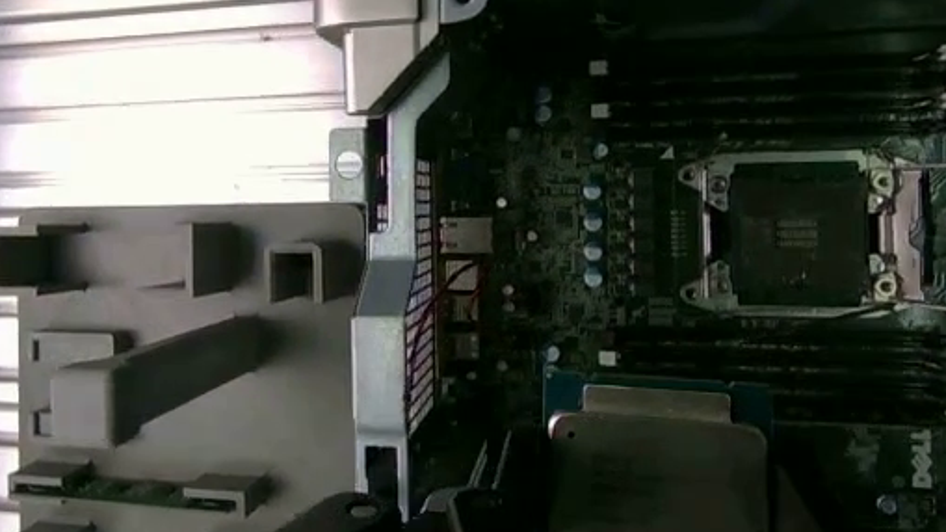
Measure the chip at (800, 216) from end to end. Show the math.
Physical span: about 6.5 cm
Endpoints: (800, 164), (800, 305)
Span in the image = 305 - 164 = 141 px
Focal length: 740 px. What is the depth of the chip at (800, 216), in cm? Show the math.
Distance = focal length * physical span / span in the image = 740 * 6.5 / 141 = 34.1 cm
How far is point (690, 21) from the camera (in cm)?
32.8
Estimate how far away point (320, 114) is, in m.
0.408
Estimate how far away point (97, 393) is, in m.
0.271
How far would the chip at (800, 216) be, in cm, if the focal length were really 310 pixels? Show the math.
Distance = focal length * physical span / span in the image = 310 * 6.5 / 141 = 14.3 cm
